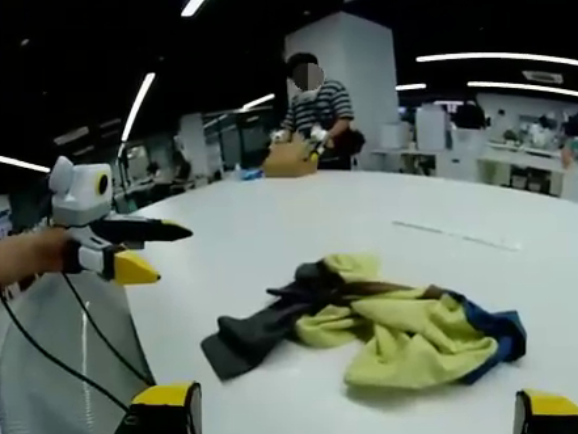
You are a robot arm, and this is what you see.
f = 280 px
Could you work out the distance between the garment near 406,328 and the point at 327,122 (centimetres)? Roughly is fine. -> 169
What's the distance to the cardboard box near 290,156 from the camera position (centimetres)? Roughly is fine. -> 152
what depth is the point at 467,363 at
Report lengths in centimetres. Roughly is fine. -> 18
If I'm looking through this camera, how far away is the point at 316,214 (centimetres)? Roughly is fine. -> 77
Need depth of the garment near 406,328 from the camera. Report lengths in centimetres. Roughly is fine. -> 23
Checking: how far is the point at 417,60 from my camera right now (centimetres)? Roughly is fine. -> 435
